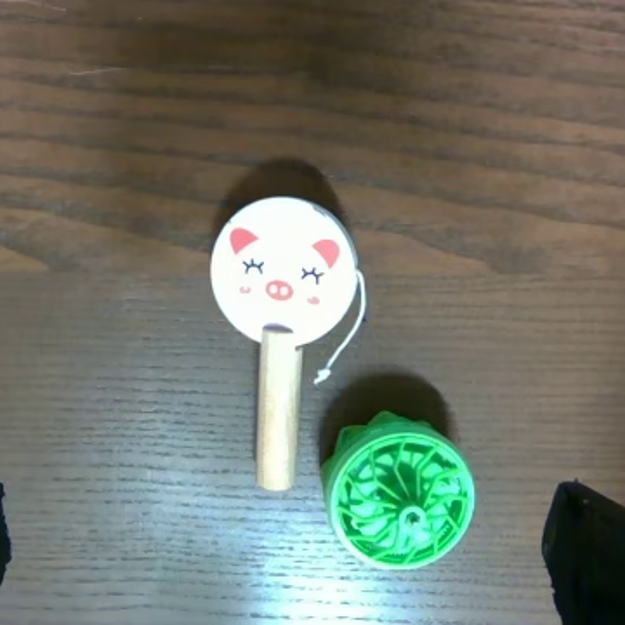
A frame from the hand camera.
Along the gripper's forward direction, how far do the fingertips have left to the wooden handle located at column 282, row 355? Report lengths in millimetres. 95 mm.
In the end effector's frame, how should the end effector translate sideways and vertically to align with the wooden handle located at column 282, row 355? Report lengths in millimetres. 5 mm to the right / 24 mm down.
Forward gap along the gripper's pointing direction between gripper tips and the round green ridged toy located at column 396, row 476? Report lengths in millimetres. 76 mm.
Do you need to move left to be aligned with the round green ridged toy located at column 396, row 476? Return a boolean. False
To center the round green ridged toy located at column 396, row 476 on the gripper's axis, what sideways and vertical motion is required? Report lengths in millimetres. 44 mm to the right / 61 mm down.
